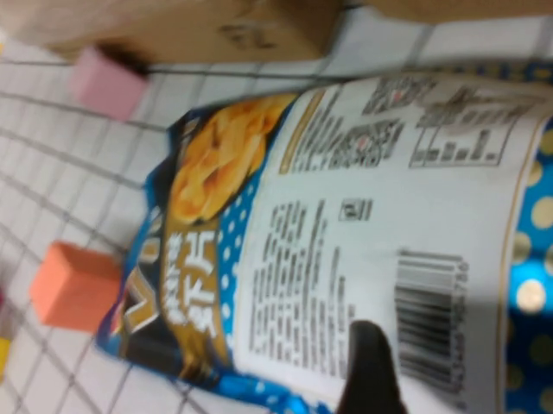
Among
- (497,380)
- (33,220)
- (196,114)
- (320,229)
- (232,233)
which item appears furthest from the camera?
(33,220)

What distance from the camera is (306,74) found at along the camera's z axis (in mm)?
256

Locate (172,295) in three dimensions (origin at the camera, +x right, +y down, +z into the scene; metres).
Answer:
(-0.042, 0.031, 0.213)

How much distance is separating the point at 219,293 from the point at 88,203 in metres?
0.208

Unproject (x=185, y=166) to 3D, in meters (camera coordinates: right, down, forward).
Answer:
(-0.041, -0.024, 0.240)

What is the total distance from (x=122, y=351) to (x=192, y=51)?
0.166 m

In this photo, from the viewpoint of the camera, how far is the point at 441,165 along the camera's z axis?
131 mm

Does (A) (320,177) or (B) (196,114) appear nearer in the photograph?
(A) (320,177)

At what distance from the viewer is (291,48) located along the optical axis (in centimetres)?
24.9

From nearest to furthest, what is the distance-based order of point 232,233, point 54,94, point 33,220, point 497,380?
1. point 497,380
2. point 232,233
3. point 33,220
4. point 54,94

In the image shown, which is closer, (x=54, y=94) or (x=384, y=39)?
(x=384, y=39)

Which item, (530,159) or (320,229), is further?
(320,229)

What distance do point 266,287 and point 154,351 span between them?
0.084m

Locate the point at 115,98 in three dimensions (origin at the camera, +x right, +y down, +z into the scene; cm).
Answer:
(-10.9, -8.2, 35.9)

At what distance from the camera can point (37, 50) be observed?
1.782 ft

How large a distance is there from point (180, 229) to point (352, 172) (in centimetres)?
9.4

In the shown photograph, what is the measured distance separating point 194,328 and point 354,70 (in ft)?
0.432

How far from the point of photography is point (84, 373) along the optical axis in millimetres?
295

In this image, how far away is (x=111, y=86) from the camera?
0.355 metres

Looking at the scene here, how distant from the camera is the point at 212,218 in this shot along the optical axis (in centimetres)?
20.2

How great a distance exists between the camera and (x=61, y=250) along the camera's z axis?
0.296 metres

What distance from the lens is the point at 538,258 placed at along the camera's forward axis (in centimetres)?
10.8

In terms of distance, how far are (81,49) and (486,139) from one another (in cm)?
32.4
